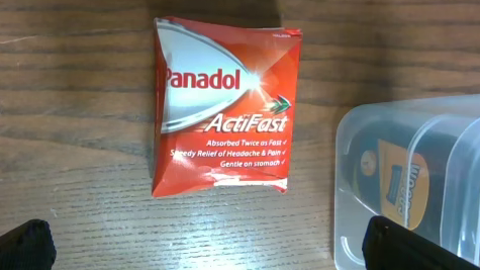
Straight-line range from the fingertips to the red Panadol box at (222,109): 6.8 cm.
